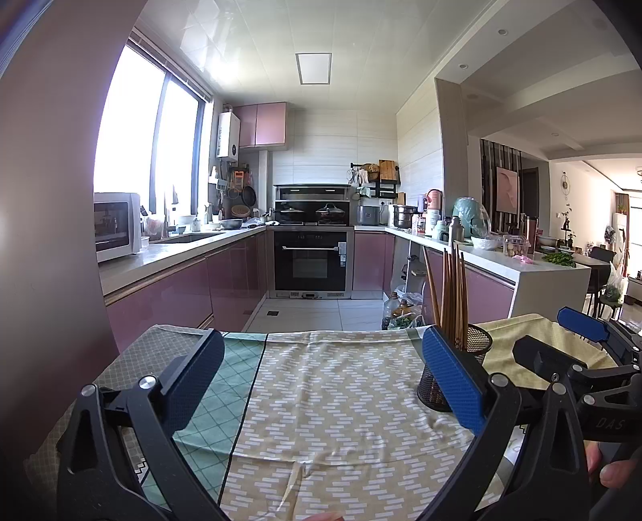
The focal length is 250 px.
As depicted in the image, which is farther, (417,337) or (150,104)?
(150,104)

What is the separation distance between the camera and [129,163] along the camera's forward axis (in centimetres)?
118.1

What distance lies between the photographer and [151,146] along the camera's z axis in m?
1.40

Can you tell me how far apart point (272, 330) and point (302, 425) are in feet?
5.91

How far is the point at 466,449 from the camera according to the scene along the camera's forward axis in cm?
18.0

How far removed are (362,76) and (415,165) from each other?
1100mm

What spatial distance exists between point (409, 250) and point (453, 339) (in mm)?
1717

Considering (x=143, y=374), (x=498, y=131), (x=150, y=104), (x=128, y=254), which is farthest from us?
(x=498, y=131)

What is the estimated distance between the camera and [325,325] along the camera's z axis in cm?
208.2

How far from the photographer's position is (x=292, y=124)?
2819 millimetres

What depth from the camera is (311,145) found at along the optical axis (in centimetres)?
288.7

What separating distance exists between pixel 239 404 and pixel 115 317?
0.52m

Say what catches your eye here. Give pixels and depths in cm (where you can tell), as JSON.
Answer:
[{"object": "oven", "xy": [311, 263], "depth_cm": 261.6}, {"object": "chopsticks", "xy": [452, 293], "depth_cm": 31.6}, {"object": "holder", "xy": [476, 349]}]

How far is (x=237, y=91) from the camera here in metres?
2.13

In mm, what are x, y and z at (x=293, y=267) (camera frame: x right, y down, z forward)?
(-311, 85, 2624)

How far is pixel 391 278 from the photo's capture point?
238.7 centimetres

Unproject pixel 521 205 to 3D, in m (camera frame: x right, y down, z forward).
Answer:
(3.357, -0.916, 3.100)

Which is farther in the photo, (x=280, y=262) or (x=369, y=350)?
(x=280, y=262)
